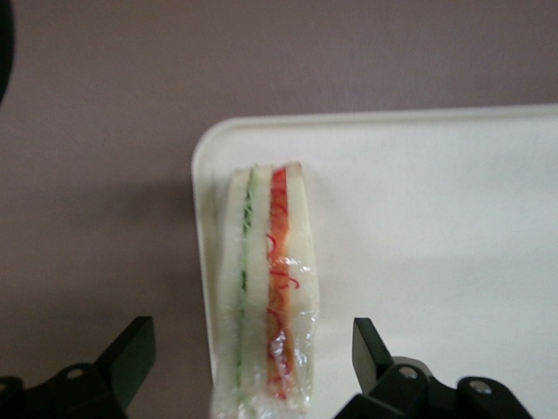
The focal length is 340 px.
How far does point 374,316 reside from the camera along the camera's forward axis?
25.8 cm

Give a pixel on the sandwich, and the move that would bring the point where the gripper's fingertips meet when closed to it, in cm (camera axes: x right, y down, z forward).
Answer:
[266, 289], offset (0.5, -1.6, 0.1)

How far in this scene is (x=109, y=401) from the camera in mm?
86

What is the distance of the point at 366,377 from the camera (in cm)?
12.4

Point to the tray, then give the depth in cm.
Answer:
(436, 245), 24.6 cm

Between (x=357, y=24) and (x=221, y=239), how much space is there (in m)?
0.17

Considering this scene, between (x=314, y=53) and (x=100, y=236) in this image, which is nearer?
(x=314, y=53)

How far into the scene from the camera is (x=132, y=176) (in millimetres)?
243

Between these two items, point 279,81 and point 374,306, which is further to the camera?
point 374,306

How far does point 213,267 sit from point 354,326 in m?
0.14

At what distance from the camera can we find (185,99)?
0.761 feet

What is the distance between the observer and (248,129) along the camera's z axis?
0.23 m

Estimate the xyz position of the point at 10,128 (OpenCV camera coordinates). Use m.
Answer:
(-0.193, -0.061, 0.239)

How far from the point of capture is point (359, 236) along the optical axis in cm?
24.6

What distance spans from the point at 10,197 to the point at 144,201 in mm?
100

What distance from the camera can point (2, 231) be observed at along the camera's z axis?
0.25 m

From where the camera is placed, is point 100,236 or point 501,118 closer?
point 501,118

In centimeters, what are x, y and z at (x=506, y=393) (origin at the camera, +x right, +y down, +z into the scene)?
(6.3, 5.0, 9.5)

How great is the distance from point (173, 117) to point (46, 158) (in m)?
0.10
